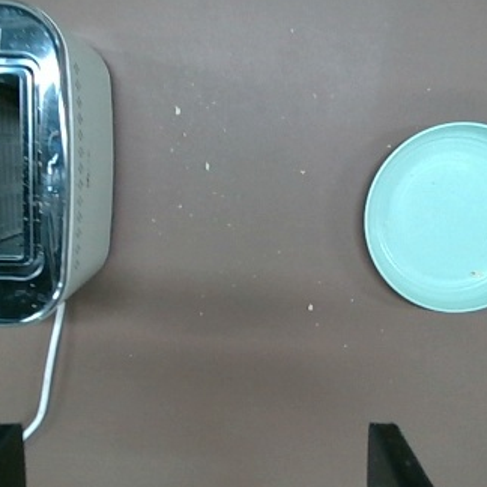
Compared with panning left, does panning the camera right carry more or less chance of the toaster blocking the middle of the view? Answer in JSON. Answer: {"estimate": "less"}
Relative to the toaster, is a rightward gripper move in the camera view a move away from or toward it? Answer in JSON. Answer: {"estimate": "away from"}
